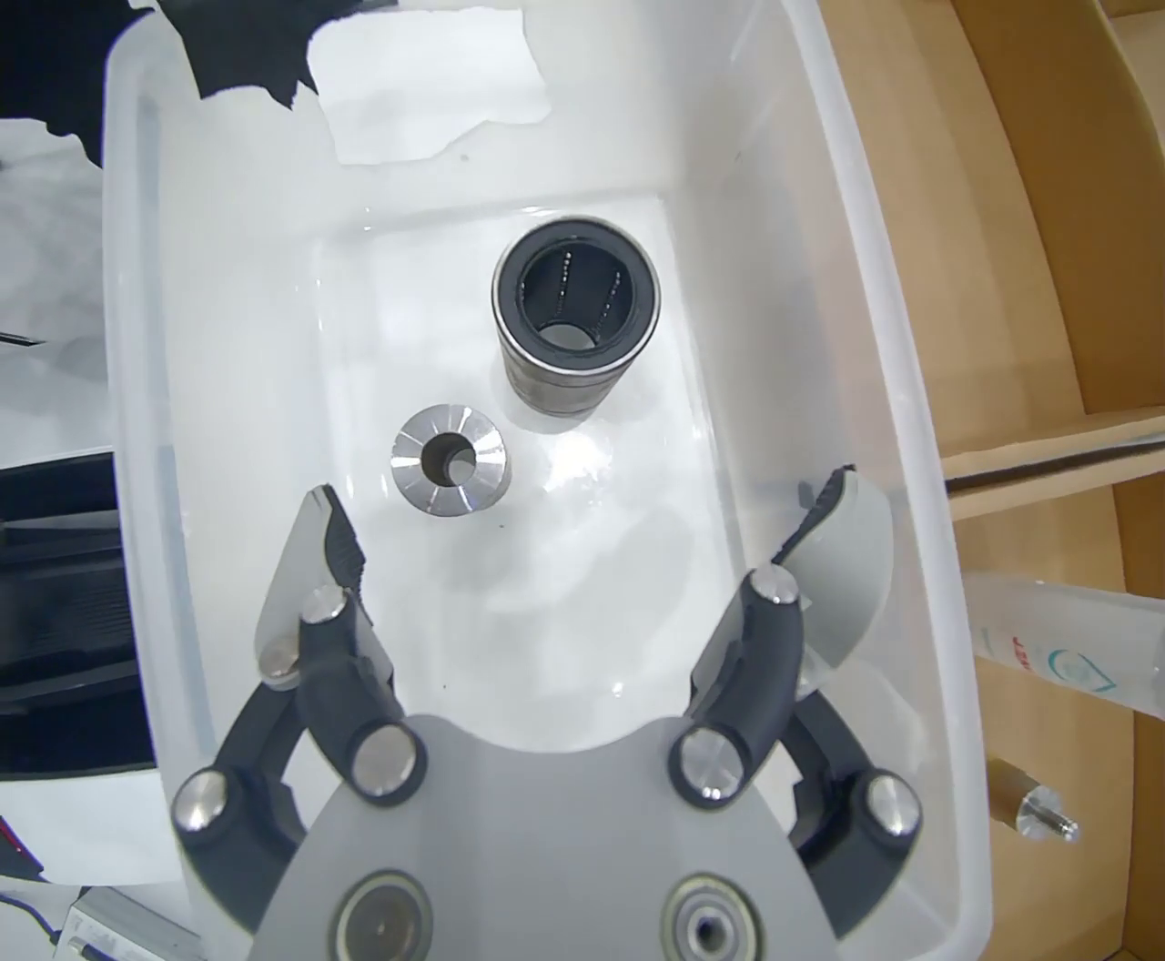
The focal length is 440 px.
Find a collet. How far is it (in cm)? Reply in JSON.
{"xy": [448, 457], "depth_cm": 15.2}
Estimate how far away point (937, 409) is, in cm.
20.3
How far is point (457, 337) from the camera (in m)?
0.198
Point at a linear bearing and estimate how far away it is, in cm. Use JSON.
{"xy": [573, 309], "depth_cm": 17.6}
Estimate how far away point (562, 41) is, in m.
0.131
